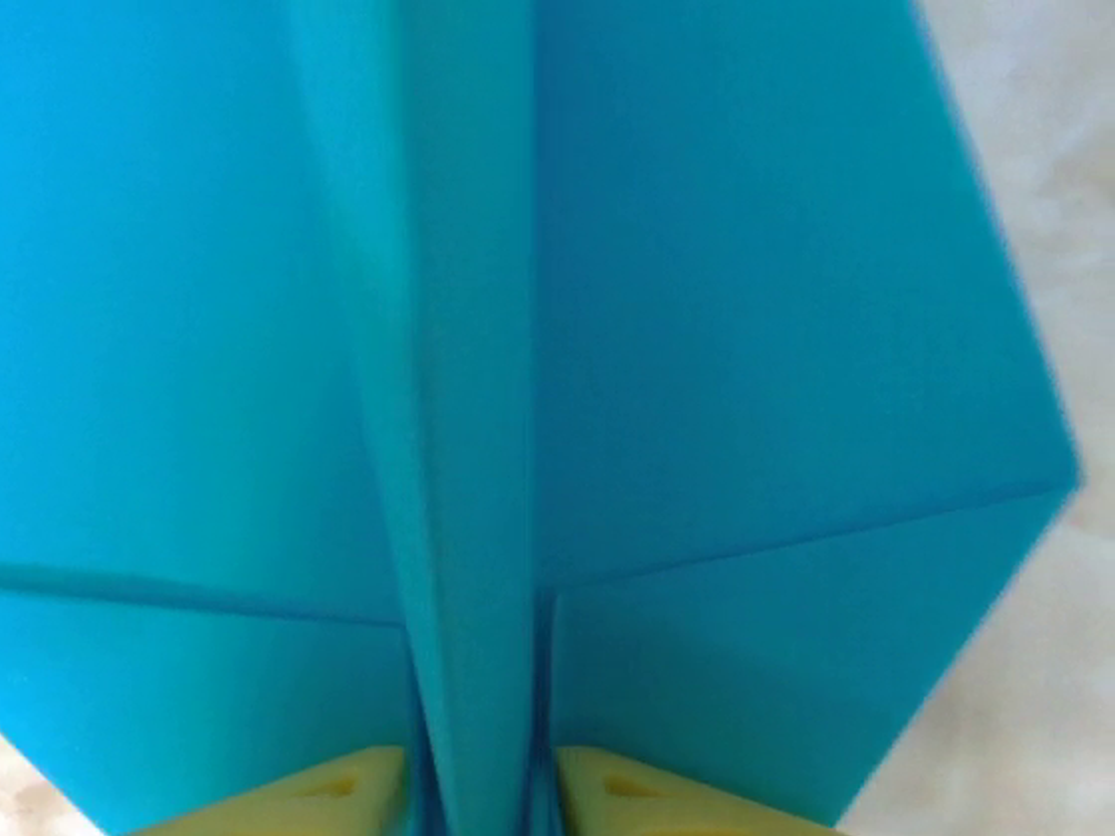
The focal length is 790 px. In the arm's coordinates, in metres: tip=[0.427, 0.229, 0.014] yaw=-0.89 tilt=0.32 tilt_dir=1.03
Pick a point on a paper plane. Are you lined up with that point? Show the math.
Paper plane: at (739, 299)
Going straight down, the gripper lands at: (483, 781)
Gap right in the image ~ 0.028 m
Gap up in the image ~ 0.056 m
Image right, in the arm's axes = (cos(yaw), sin(yaw)) = (cos(-0.89), sin(-0.89)) = (0.629, -0.777)
Image up, in the arm's axes = (-sin(yaw), cos(yaw)) = (0.777, 0.629)
Move = gap right * image right + gap up * image up = 0.028 * (0.629, -0.777) + 0.056 * (0.777, 0.629) = (0.061, 0.013) m
Target = tip + move = (0.427, 0.229) + (0.061, 0.013) = (0.488, 0.242) m
Length of the move = sqrt(0.061**2 + 0.013**2) = 0.062 m
Lined up (within 0.02 m)? 0.062 >= 0.02, so no
